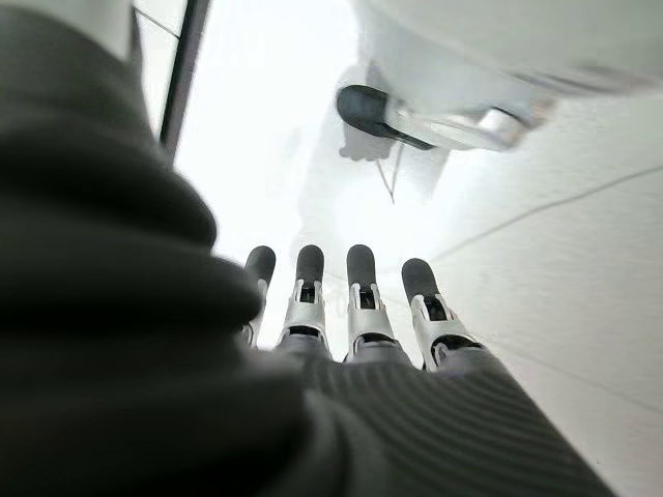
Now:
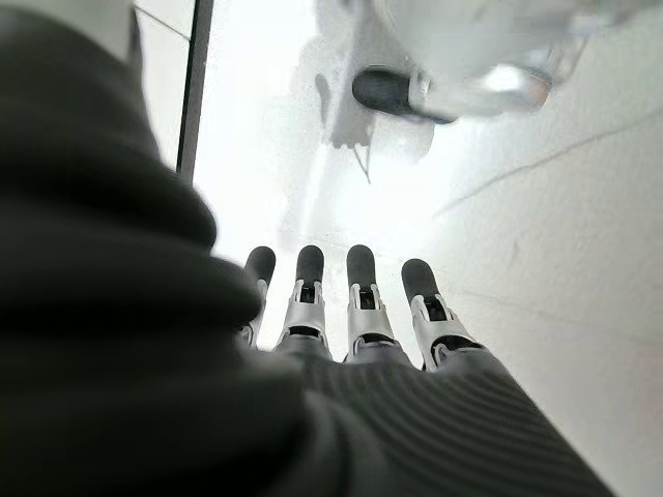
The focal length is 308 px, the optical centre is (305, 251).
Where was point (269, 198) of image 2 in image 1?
[247, 201]
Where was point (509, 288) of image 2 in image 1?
[473, 321]
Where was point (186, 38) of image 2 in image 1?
[175, 35]
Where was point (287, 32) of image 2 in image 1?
[281, 40]
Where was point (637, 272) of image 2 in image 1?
[603, 321]
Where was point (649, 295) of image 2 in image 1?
[613, 346]
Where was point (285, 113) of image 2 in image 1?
[270, 119]
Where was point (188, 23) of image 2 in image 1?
[178, 21]
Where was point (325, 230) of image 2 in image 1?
[299, 240]
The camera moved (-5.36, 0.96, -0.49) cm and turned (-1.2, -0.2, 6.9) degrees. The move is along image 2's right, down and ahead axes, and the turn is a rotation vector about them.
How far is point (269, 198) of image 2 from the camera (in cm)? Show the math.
Same point in image 1: (247, 201)
Lens distortion: small
Without the rotation = (247, 201) rotated by (1.2, 0.2, -6.9) degrees = (242, 202)
Parallax in x = 242 - 269 = -27 px
Pixels from centre = 242 - 305 = -63 px
Depth = (focal length * move right - pixels from centre * move ahead) / parallax = (308 * (-5.36) - (-63) * (-0.49)) / (-27) = (-1650.88 - 30.87) / (-27) = -1681.75 / (-27) = 62.3 cm
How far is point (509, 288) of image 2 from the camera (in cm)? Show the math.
Same point in image 1: (473, 321)
Lens distortion: small
Without the rotation = (473, 321) rotated by (1.2, 0.2, -6.9) degrees = (481, 294)
Parallax in x = 481 - 509 = -28 px
Pixels from centre = 481 - 305 = 176 px
Depth = (focal length * move right - pixels from centre * move ahead) / parallax = (308 * (-5.36) - 176 * (-0.49)) / (-28) = (-1650.88 - (-86.24)) / (-28) = -1564.64 / (-28) = 55.9 cm
